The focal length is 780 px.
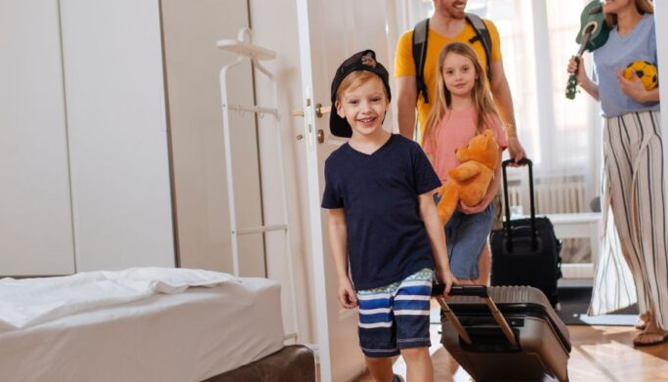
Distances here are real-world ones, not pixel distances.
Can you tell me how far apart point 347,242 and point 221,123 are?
1545mm

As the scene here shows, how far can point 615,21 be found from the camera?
11.7 feet

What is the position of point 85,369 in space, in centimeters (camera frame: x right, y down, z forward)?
(-47, 34, 149)

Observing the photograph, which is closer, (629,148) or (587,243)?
(629,148)

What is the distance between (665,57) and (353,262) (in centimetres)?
148

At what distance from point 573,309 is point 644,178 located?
1.34 metres

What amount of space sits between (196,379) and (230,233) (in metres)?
1.74

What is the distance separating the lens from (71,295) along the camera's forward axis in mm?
1667

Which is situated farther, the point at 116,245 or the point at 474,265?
the point at 116,245

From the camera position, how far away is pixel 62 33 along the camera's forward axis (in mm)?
3713

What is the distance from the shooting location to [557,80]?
6.58 m

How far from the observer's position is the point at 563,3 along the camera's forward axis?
21.5 ft

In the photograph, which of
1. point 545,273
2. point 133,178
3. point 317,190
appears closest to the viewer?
point 317,190

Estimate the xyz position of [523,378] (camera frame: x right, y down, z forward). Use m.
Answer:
(0.63, 0.63, 2.58)

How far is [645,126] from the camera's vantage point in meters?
3.38

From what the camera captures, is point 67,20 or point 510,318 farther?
point 67,20

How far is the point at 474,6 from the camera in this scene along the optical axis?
4.66 m

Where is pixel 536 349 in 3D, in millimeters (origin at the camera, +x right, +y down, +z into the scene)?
(626, 489, 2386)

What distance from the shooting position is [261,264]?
3648 mm

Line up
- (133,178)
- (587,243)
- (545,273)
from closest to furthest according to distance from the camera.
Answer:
(133,178) < (545,273) < (587,243)

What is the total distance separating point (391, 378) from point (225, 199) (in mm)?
1472

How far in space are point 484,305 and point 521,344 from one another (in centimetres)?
17

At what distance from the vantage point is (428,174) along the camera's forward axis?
2.14 m
